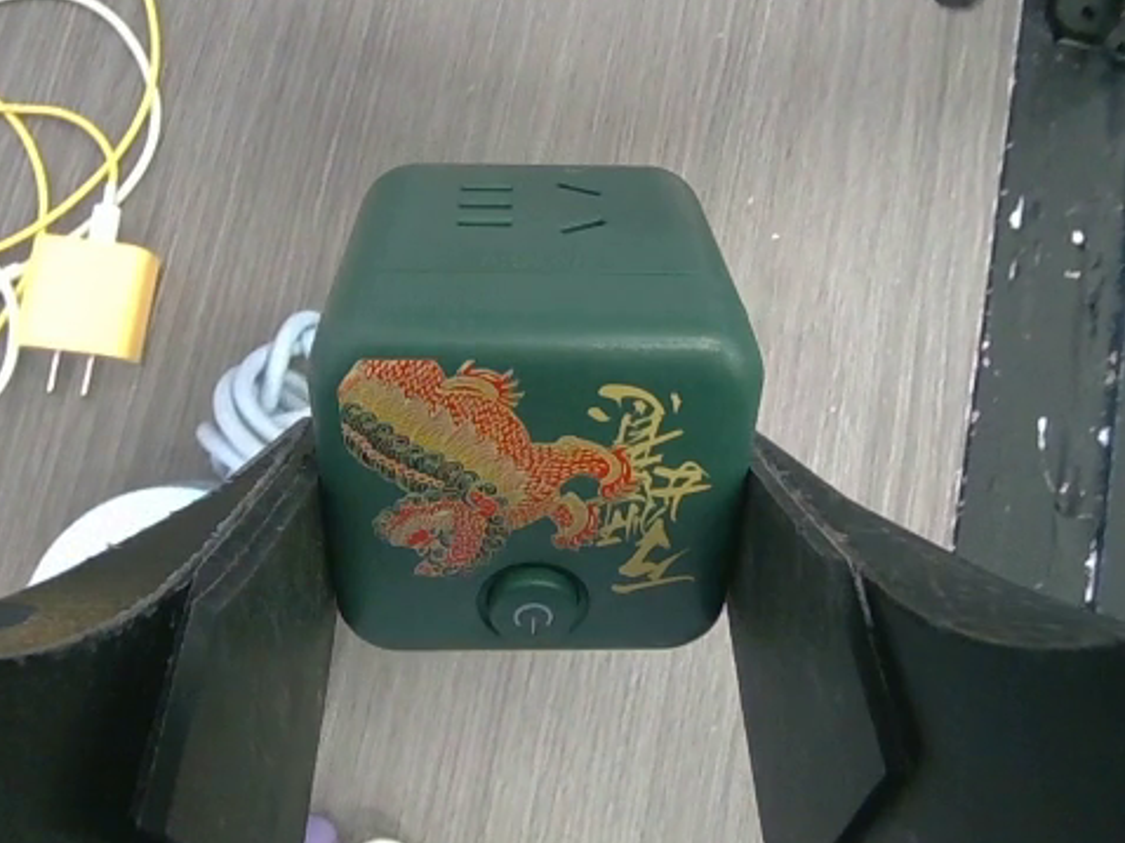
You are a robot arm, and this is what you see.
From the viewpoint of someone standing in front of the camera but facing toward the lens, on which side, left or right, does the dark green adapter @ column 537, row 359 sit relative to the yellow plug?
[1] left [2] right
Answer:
1
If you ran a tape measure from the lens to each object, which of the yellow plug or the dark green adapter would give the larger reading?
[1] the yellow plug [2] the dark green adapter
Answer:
1
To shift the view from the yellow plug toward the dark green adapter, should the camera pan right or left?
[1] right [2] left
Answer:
1
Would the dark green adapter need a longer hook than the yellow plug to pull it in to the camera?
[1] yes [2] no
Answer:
2
